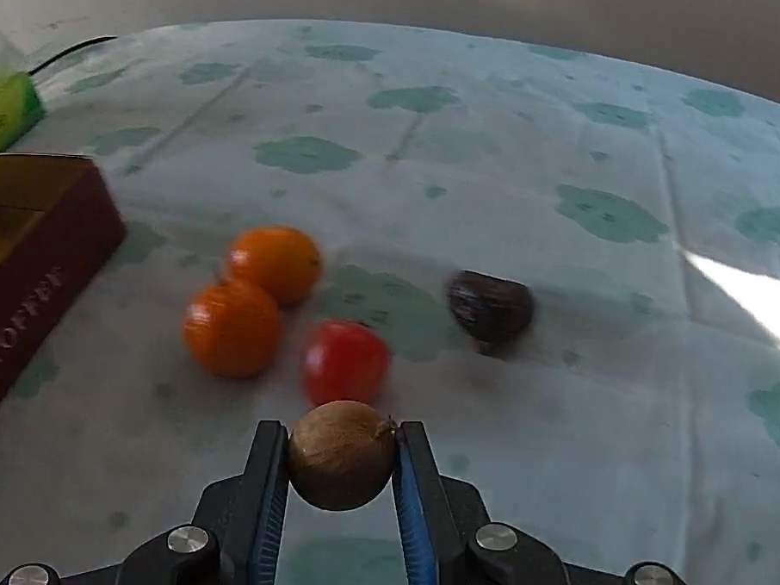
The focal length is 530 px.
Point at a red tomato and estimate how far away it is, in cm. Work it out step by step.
Pixel: (343, 357)
Opposite edges: (303, 363), (389, 363)
Size in the image = 389 - 303 = 86 px
Real size ~ 3.1 cm
Distance = focal length * real size / size in the image = 530 * 3.1 / 86 = 19.1 cm
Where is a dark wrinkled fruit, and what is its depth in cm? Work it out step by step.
Pixel: (492, 310)
Opposite edges: (462, 272), (518, 334)
Size in the image = sqrt((518 - 462)**2 + (334 - 272)**2) = 84 px
Real size ~ 3.3 cm
Distance = focal length * real size / size in the image = 530 * 3.3 / 84 = 20.8 cm
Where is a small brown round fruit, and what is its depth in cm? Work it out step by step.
Pixel: (343, 450)
Opposite edges: (341, 401), (341, 510)
Size in the image = 510 - 401 = 109 px
Real size ~ 2.4 cm
Distance = focal length * real size / size in the image = 530 * 2.4 / 109 = 11.7 cm
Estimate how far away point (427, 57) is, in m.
0.425
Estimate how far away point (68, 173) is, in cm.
27.3
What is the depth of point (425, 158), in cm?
31.2
